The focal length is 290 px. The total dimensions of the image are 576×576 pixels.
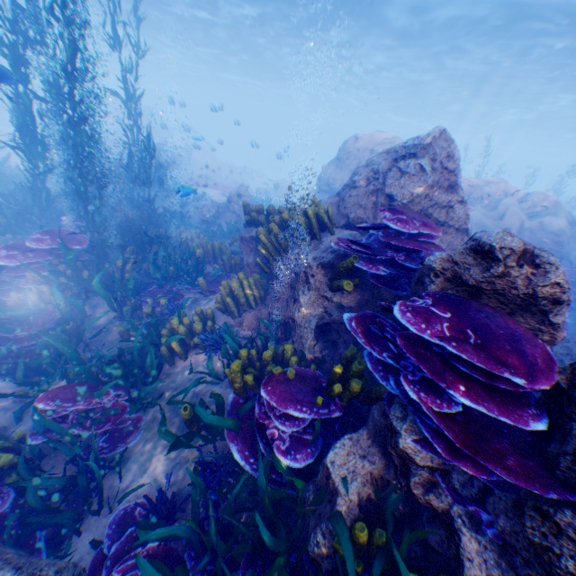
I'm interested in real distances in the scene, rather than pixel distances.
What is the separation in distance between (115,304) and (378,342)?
5.81 m

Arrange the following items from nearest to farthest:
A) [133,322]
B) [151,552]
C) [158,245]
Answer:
[151,552], [133,322], [158,245]

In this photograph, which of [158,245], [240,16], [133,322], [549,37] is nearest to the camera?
[133,322]

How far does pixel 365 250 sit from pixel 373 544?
2.96 m

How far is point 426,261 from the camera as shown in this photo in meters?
2.71

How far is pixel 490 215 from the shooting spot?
33.2ft

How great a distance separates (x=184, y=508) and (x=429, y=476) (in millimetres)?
2576

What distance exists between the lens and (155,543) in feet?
9.56

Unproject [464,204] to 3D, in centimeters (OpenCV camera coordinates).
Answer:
(337, -159, 550)

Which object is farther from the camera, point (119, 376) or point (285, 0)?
point (285, 0)

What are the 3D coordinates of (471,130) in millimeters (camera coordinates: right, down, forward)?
(31340, -27028, 49281)

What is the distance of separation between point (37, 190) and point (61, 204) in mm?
957

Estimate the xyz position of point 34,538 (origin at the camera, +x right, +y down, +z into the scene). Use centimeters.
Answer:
(-287, 284, 326)

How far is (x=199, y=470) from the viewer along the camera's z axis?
3.29 meters

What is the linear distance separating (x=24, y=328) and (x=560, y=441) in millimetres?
7184

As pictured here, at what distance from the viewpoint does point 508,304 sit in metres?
2.38

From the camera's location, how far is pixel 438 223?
5617 millimetres

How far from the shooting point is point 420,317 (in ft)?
7.00

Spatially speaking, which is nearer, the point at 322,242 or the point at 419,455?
the point at 419,455

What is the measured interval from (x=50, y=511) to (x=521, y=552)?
4489mm

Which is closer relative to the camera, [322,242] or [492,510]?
[492,510]

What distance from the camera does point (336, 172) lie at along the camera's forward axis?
1543 centimetres

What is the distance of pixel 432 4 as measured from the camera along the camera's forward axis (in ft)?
53.1
